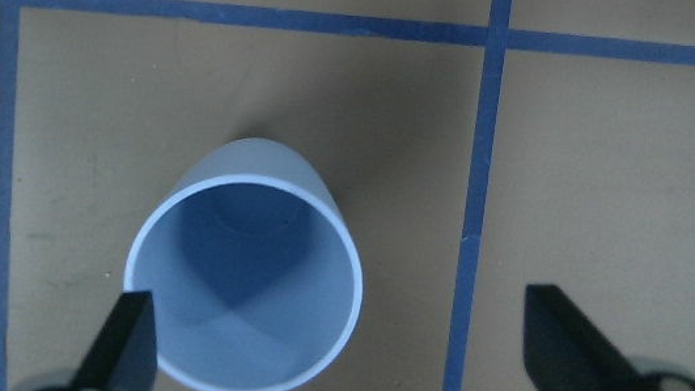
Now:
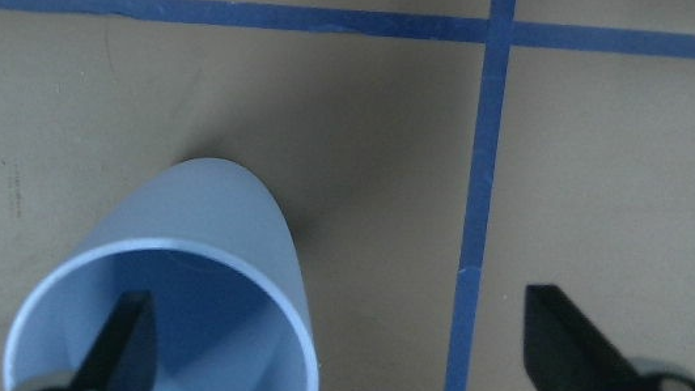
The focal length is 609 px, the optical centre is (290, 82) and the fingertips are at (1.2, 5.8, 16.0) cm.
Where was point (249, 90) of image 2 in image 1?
[291, 83]
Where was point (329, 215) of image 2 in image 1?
[352, 188]
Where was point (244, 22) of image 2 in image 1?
[289, 26]
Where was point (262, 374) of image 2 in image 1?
[302, 316]
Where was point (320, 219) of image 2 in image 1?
[345, 192]
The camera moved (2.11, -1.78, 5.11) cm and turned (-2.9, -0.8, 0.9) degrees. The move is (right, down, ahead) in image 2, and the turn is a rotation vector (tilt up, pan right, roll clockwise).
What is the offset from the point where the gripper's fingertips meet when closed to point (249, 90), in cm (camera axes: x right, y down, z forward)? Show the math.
Match in image 1: (291, 83)
Lens distortion: small
Without the rotation = (291, 83) rotated by (2.9, 0.8, -0.9) degrees = (299, 52)
Shift in x = 299 - 249 = 50 px
Pixels from centre = 299 - 290 = 9 px
Depth = (focal length * move right - pixels from centre * move ahead) / shift = (609 * 2.11 - 9 * 5.11) / 50 = (1284.99 - 45.99) / 50 = 1239 / 50 = 24.8 cm
Right of the camera = (x - centre x) * depth / focal length = (249 - 290) * 24.8 / 609 = -1.7 cm
Down from the camera = (y - centre y) * depth / focal length = (90 - 82) * 24.8 / 609 = 0.3 cm
From the fingertips = (right, down, depth) - fingertips = (-1.7, 0.3, 24.8) - (1.2, 5.8, 16.0) = (-2.9, -5.5, 8.8) cm
Would the fingertips close on that exact spot? no
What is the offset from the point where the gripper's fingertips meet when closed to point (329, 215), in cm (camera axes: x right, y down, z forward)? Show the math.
Match in image 1: (352, 188)
Lens distortion: small
Without the rotation = (352, 188) rotated by (2.9, 0.8, -0.9) degrees = (362, 156)
Shift in y = 156 - 215 = -59 px
Pixels from centre = 156 - 82 = 74 px
Depth = (focal length * move down - pixels from centre * move ahead) / shift = (609 * (-1.78) - 74 * 5.11) / (-59) = (-1084.02 - 378.14) / (-59) = -1462.16 / (-59) = 24.8 cm
Right of the camera = (x - centre x) * depth / focal length = (329 - 290) * 24.8 / 609 = 1.6 cm
Down from the camera = (y - centre y) * depth / focal length = (215 - 82) * 24.8 / 609 = 5.4 cm
From the fingertips = (right, down, depth) - fingertips = (1.6, 5.4, 24.8) - (1.2, 5.8, 16.0) = (0.4, -0.4, 8.8) cm
Would the fingertips close on that exact spot? no
